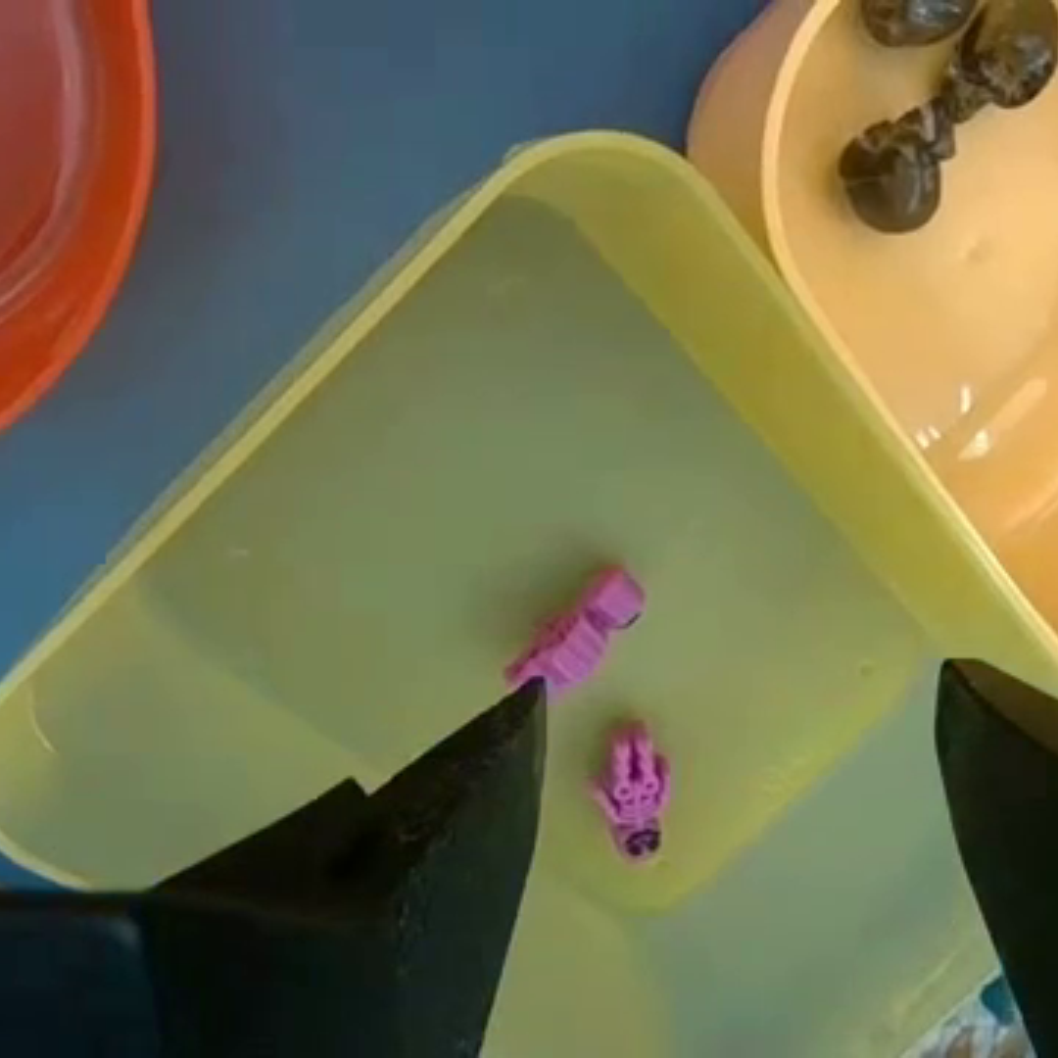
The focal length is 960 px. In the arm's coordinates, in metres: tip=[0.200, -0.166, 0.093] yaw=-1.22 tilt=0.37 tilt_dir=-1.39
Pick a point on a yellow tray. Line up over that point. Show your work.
Yellow tray: pixel (495, 445)
Spot straight below the gripper: (509, 455)
Error right in the image ≈ -0.002 m
Error up in the image ≈ 0.002 m
Image right, in the arm's axes = (cos(yaw), sin(yaw)) = (cos(-1.22), sin(-1.22)) = (0.344, -0.939)
Image up, in the arm's axes = (-sin(yaw), cos(yaw)) = (0.939, 0.344)
Move = error right · image right + error up · image up = -0.002 · (0.344, -0.939) + 0.002 · (0.939, 0.344) = (0.001, 0.003) m
New position = tip + move = (0.200, -0.166) + (0.001, 0.003) = (0.201, -0.163) m
Length of the move = √(0.001² + 0.003²) = 0.003 m
Lined up before moving (within 0.02 m)? 0.003 < 0.02, so yes
